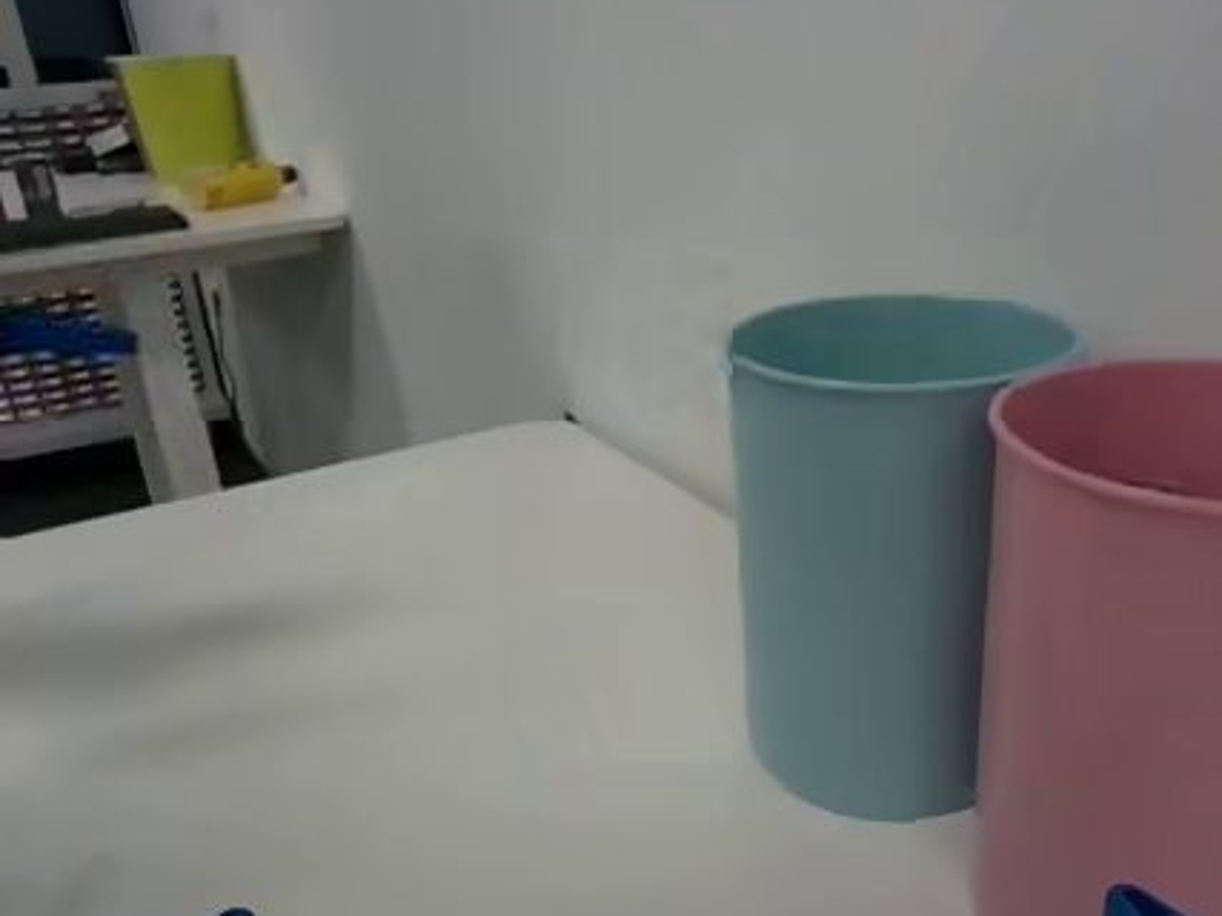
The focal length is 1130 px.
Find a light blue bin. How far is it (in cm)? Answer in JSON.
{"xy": [865, 468], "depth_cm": 46.7}
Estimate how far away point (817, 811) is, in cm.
56.3
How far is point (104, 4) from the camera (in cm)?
287.0
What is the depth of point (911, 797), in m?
0.548
